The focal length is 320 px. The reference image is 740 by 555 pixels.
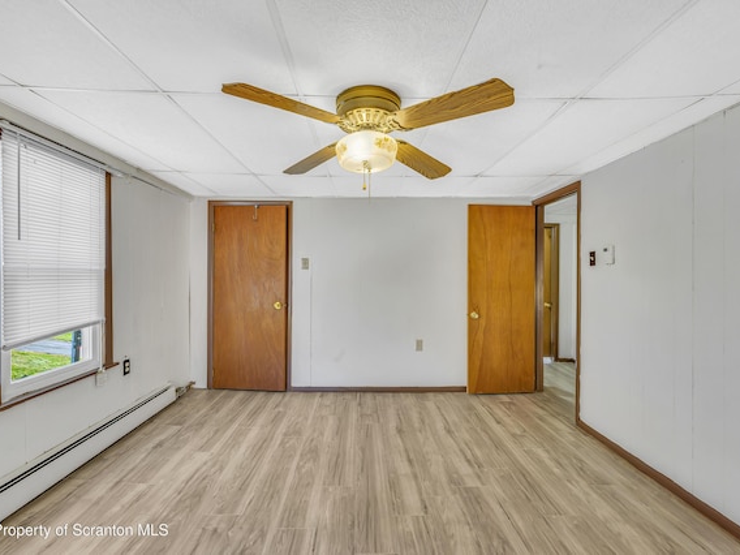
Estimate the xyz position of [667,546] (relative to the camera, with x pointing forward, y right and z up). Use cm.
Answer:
(158, 143, -130)

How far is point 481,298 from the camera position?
3.50 meters

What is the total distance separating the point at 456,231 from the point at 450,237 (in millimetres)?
103

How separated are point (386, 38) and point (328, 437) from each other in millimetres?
2576

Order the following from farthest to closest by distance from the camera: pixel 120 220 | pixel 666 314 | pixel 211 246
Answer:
pixel 211 246 > pixel 120 220 > pixel 666 314

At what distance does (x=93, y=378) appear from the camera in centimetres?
214

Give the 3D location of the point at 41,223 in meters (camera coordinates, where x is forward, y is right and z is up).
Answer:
(1.75, -1.90, 0.31)

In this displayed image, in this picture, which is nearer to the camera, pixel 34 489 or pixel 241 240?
pixel 34 489

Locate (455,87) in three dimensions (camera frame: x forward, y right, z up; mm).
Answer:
(1422, 374, 842)

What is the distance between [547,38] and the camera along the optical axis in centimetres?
114

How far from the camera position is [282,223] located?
11.3 feet

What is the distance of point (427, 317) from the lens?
11.6ft

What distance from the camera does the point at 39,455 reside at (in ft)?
5.74

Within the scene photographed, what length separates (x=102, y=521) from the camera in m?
1.60

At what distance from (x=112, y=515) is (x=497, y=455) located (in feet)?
7.82

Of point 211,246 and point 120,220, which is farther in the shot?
point 211,246

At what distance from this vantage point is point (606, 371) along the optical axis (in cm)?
255

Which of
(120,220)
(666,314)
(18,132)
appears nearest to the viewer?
(18,132)

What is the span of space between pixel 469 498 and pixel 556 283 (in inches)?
155

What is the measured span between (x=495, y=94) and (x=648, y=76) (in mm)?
801

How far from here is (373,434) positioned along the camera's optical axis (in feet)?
8.45

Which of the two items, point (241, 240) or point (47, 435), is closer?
point (47, 435)

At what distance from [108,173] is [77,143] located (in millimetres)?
305
